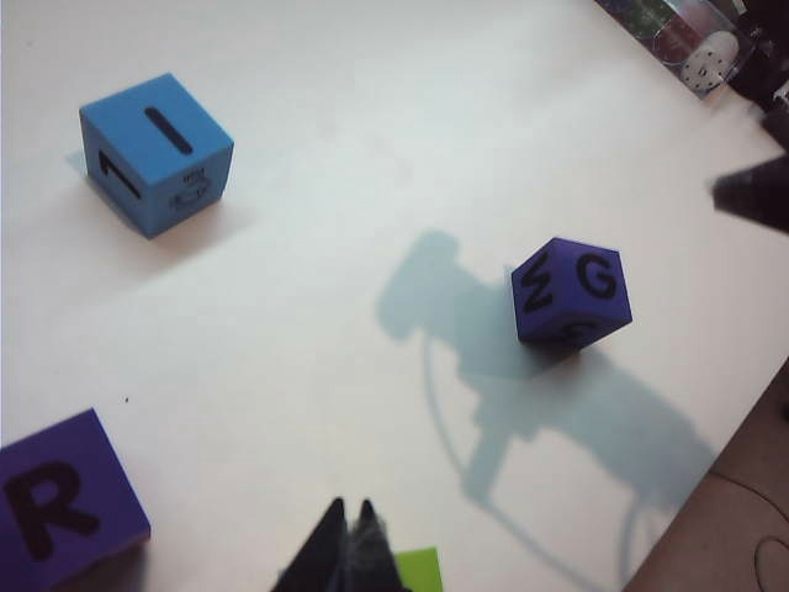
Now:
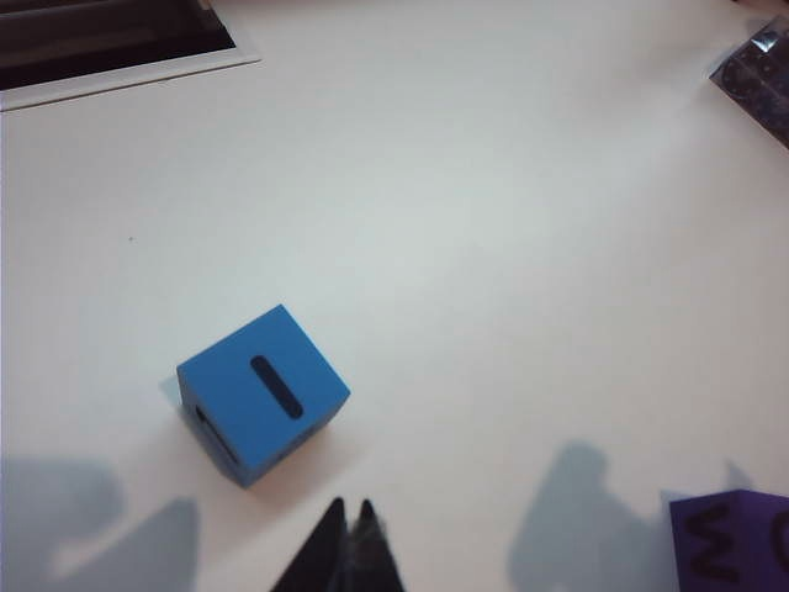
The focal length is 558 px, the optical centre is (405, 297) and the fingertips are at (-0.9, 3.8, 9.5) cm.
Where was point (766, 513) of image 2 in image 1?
[574, 254]
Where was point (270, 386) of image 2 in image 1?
[163, 130]
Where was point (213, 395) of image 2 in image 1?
[113, 128]
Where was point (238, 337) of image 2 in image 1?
[132, 93]
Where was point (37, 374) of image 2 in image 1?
out of view
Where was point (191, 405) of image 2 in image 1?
[95, 151]
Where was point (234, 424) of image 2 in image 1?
[133, 153]
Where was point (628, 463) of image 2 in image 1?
[477, 246]
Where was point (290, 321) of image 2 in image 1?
[178, 86]
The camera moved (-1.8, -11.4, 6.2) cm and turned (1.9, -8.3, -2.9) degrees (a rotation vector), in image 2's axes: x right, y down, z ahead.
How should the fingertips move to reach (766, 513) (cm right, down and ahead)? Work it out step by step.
In image 1: (574, 254)
Lens distortion: small
Without the rotation = (574, 254) rotated by (-1.9, 8.3, 2.9) degrees = (668, 282)
Parallax in y = 282 − 513 = -231 px
Pixels from centre = 282 − 297 = -15 px
Depth = (focal length × move down − pixels from centre × move ahead) ÷ parallax = (558 × (-11.4) − (-15) × 6.2) ÷ (-231) = (-6361.2 − (-93)) ÷ (-231) = -6268.2 ÷ (-231) = 27.1 cm
Right of the camera = (x − centre x) × depth ÷ focal length = (766 − 405) × 27.1 ÷ 558 = 17.5 cm
Down from the camera = (y − centre y) × depth ÷ focal length = (513 − 297) × 27.1 ÷ 558 = 10.5 cm
Offset = (right, down, depth) − fingertips = (17.5, 10.5, 27.1) − (-0.9, 3.8, 9.5) = (18.4, 6.7, 17.6) cm
Between the fingers? no
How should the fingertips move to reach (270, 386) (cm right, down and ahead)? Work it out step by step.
In image 1: (163, 130)
Lens distortion: small
Without the rotation = (163, 130) rotated by (-1.9, 8.3, 2.9) degrees = (263, 148)
Parallax in y = 148 − 386 = -238 px
Pixels from centre = 148 − 297 = -149 px
Depth = (focal length × move down − pixels from centre × move ahead) ÷ parallax = (558 × (-11.4) − (-149) × 6.2) ÷ (-238) = (-6361.2 − (-923.8)) ÷ (-238) = -5437.4 ÷ (-238) = 22.8 cm
Right of the camera = (x − centre x) × depth ÷ focal length = (270 − 405) × 22.8 ÷ 558 = -5.5 cm
Down from the camera = (y − centre y) × depth ÷ focal length = (386 − 297) × 22.8 ÷ 558 = 3.6 cm
Offset = (right, down, depth) − fingertips = (-5.5, 3.6, 22.8) − (-0.9, 3.8, 9.5) = (-4.6, -0.2, 13.3) cm
Between the fingers? no
